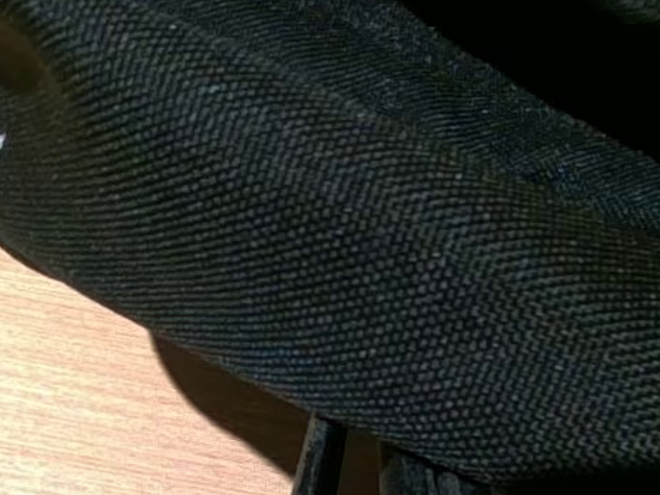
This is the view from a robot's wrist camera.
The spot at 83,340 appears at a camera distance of 9.3 inches.
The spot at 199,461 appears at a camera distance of 8.7 inches.
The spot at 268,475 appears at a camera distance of 8.6 inches.
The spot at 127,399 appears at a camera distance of 9.0 inches.
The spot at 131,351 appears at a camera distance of 9.3 inches.
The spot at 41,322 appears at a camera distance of 9.4 inches.
